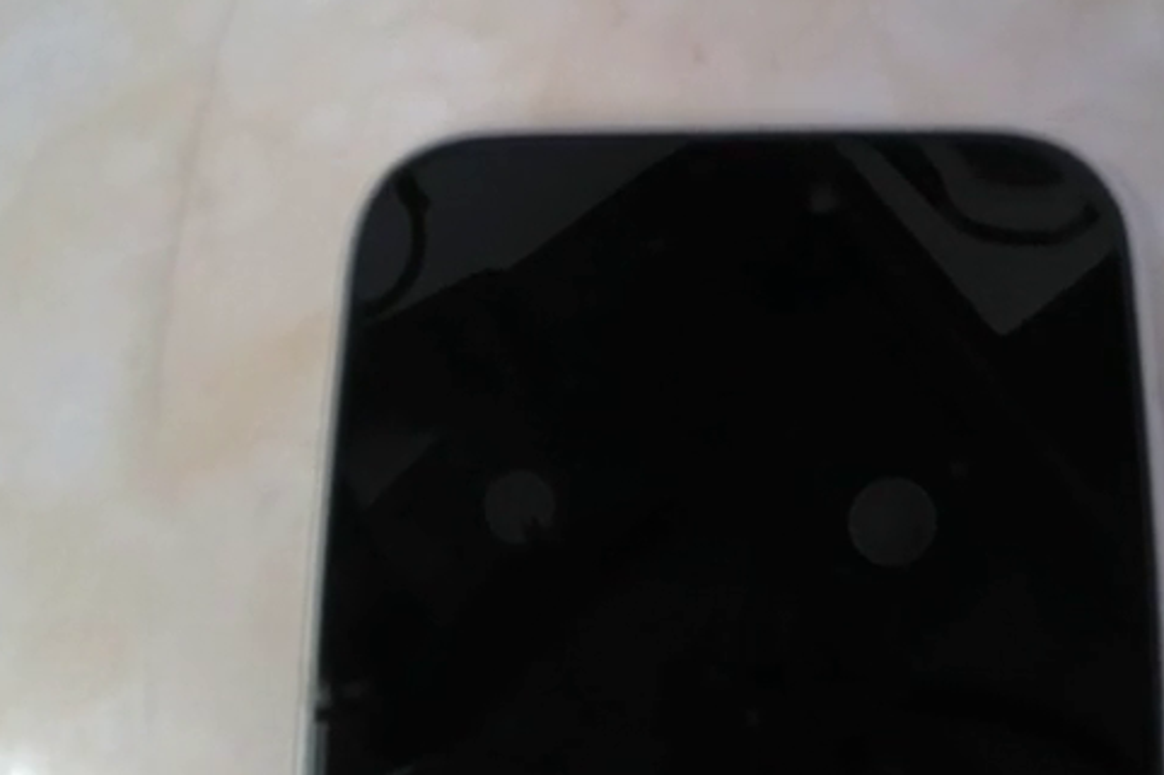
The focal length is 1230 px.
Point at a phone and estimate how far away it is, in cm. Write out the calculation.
Position in the image: (747, 590)
Edge pixels: (324, 550), (1160, 550)
Span in pixels = 1160 − 324 = 836 px
Actual span ≈ 7.4 cm
Depth = focal length × actual span / span in pixels = 1230 × 7.4 / 836 = 10.9 cm
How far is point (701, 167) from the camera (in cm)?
11.3
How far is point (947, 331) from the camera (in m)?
0.108
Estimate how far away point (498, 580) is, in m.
0.103
